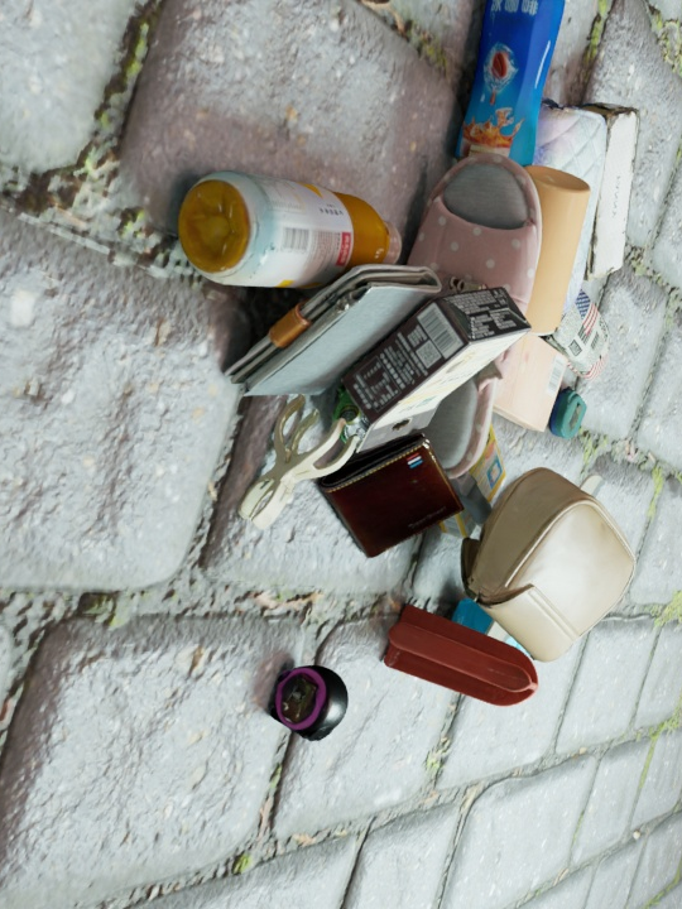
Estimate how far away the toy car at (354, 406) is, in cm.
90.9
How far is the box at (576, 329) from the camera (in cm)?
125.2
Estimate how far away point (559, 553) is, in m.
1.03
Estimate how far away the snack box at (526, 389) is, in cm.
116.7
